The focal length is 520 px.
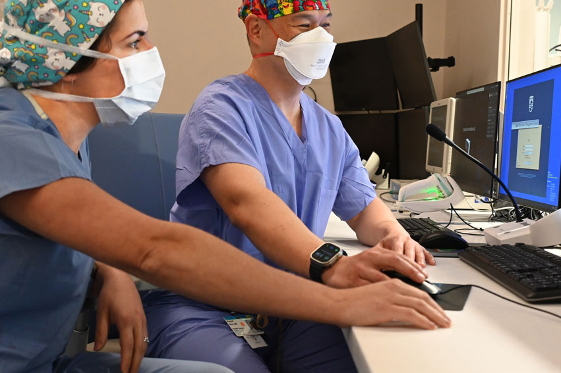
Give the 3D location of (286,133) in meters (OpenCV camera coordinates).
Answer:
(0.02, -0.14, 1.40)

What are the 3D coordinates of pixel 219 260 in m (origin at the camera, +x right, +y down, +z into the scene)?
(-0.09, 0.11, 0.79)

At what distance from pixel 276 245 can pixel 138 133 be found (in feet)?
2.60

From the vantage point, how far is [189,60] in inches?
134

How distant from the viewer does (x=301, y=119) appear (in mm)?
1511

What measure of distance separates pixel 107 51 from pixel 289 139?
53 cm

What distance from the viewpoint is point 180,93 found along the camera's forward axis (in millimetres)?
3418

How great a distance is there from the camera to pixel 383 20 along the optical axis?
3.44 meters

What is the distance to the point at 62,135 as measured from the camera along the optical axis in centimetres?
100

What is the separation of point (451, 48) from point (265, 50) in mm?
2137

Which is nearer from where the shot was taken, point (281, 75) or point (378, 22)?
point (281, 75)

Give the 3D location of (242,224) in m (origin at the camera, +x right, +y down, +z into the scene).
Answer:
(-0.08, 0.08, 1.12)

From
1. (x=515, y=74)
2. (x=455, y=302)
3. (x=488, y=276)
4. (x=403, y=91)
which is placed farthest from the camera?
(x=403, y=91)

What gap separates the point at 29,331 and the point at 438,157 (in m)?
1.95

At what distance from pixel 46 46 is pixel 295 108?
0.73m

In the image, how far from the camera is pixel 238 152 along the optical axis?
1.20 metres

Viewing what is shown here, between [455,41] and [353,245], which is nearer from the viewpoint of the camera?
[353,245]

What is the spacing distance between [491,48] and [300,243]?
2018 mm

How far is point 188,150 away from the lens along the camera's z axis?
4.15ft

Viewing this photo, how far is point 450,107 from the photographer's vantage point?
86.1 inches

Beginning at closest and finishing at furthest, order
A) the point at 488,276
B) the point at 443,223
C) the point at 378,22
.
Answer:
1. the point at 488,276
2. the point at 443,223
3. the point at 378,22

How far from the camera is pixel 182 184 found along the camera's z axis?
1.25 m
